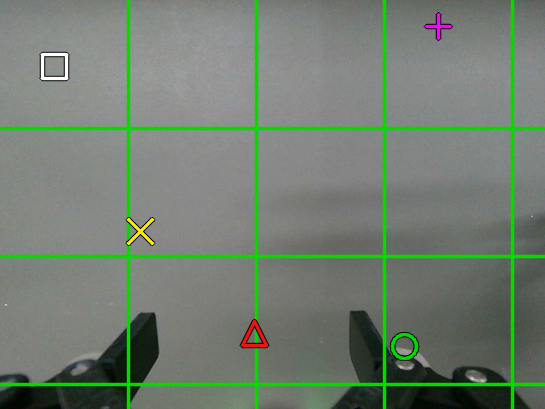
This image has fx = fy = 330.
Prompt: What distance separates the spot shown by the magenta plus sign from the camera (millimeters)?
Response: 477 millimetres

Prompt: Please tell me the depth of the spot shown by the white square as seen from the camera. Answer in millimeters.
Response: 484 millimetres

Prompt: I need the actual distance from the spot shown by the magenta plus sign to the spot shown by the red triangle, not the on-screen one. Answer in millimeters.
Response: 582 millimetres

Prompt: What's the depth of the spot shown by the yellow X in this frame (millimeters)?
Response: 552 millimetres

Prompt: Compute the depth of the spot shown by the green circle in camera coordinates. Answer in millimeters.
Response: 619 millimetres

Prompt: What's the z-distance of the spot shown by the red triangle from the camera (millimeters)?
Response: 607 millimetres

